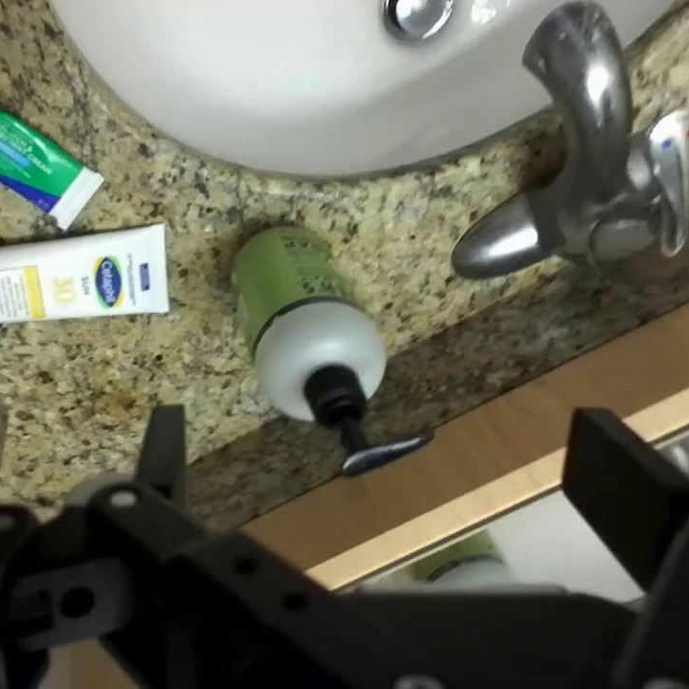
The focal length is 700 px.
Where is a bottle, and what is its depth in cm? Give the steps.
Location: (315, 345)
Endpoints: (258, 383), (373, 323)
Apparent span = √((373 - 258)² + (383 - 323)²) = 130 px
Actual span ≈ 6.4 cm
Distance = focal length × actual span / apparent span = 700 × 6.4 / 130 = 34.5 cm
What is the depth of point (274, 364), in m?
0.340
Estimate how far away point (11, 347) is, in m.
0.444
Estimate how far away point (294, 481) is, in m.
0.446
